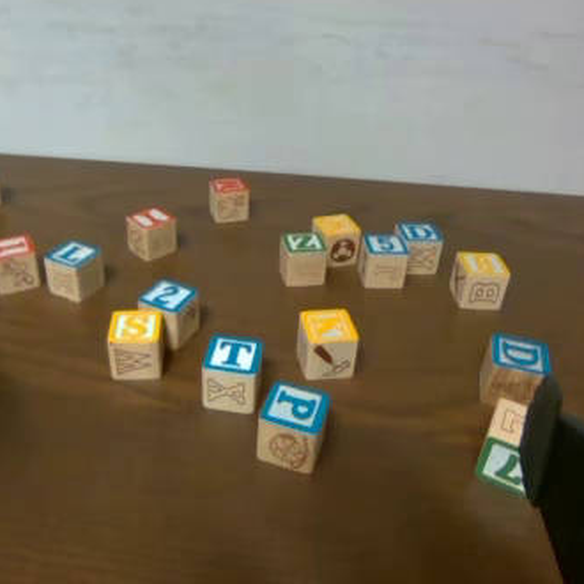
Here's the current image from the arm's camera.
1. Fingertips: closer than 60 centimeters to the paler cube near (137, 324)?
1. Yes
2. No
1
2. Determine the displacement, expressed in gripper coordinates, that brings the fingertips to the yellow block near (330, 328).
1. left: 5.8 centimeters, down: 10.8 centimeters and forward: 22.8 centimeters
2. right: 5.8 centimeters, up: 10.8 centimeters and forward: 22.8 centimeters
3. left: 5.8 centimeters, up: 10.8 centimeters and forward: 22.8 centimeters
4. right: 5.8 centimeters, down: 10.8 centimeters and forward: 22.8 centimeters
4
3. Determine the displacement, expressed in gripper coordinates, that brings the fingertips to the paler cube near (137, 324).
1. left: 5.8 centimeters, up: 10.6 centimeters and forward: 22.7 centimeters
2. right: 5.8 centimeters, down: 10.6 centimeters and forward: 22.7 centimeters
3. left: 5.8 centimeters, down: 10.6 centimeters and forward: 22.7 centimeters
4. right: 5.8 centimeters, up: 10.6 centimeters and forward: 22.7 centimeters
3
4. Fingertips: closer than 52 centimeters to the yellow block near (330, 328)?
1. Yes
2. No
1
